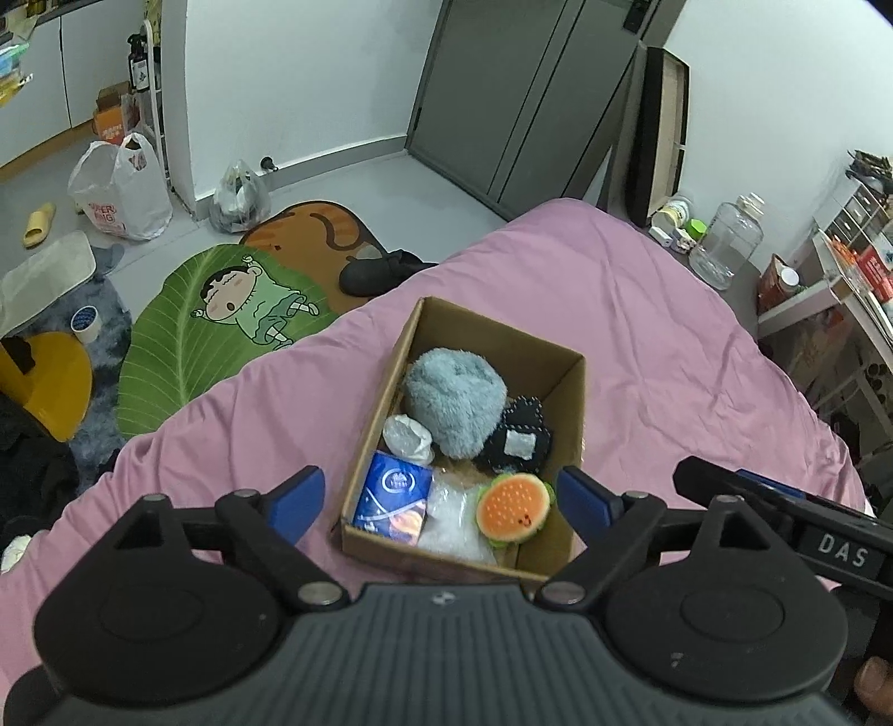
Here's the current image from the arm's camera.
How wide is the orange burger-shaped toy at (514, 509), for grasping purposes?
about 6.0 centimeters
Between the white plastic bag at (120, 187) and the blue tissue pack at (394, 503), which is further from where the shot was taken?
the white plastic bag
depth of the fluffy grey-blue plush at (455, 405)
about 31.4 centimeters
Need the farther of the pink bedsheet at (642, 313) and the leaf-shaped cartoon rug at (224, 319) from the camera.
the leaf-shaped cartoon rug
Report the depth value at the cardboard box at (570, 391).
about 35.4 centimeters
